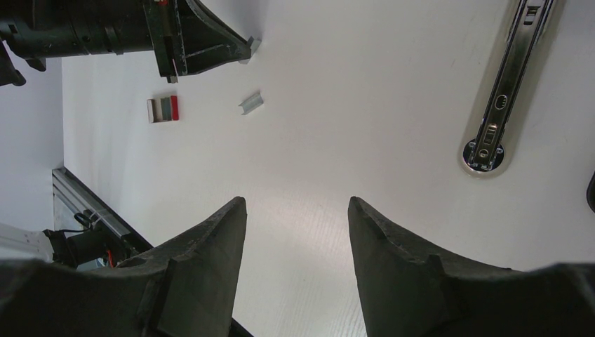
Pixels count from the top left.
farther item, point (486, 175) vs point (419, 240)	point (486, 175)
farther item, point (376, 241) vs point (73, 190)	point (73, 190)
farther item, point (514, 243) vs point (359, 157)	point (359, 157)
point (192, 13) to point (376, 241) dist	27.7cm
camera-to-point (192, 13) distance	27.8cm
